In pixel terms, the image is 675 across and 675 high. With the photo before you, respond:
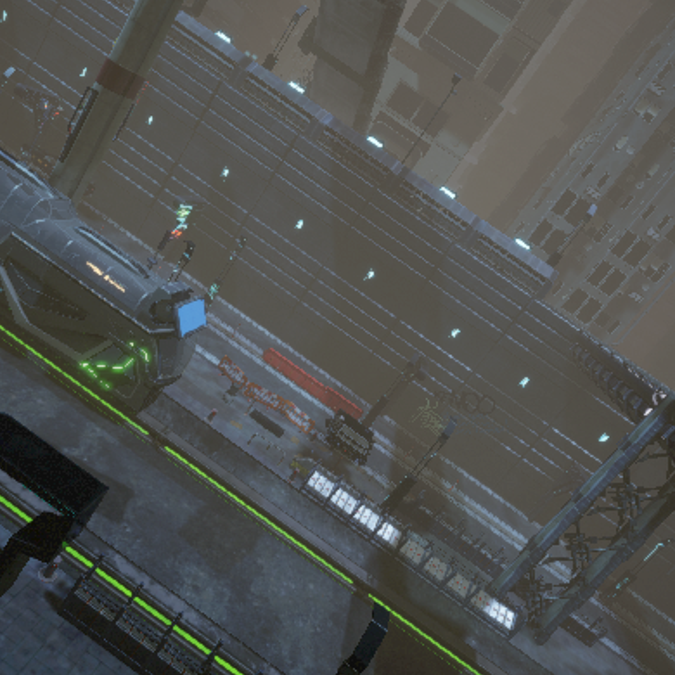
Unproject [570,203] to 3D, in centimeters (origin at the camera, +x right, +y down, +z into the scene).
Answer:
(1944, -1131, 4646)

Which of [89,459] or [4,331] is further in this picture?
[4,331]

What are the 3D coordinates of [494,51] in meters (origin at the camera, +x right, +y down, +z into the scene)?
(13.52, -24.91, 47.52)

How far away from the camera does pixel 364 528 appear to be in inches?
946

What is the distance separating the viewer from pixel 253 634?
17.6 metres

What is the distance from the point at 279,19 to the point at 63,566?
6735 centimetres

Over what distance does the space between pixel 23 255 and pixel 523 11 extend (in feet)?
156

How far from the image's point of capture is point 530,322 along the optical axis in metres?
35.1

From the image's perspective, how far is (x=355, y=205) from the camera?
115 feet

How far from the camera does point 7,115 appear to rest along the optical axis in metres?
37.5

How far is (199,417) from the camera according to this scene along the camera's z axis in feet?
78.2

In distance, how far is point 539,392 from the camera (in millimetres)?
36183

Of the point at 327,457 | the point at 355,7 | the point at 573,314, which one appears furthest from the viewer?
the point at 573,314

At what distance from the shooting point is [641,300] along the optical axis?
48235 mm

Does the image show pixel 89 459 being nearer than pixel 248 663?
No

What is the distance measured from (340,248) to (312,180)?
4.66m

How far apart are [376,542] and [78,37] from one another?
3591 centimetres

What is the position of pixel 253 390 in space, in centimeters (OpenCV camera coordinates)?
(-422, 259, 2761)

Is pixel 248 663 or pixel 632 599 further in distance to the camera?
pixel 632 599

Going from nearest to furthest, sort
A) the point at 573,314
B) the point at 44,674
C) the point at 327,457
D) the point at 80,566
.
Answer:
the point at 44,674 < the point at 80,566 < the point at 327,457 < the point at 573,314

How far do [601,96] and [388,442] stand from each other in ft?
156

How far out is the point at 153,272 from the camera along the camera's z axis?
3438 centimetres

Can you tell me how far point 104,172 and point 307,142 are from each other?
559 inches
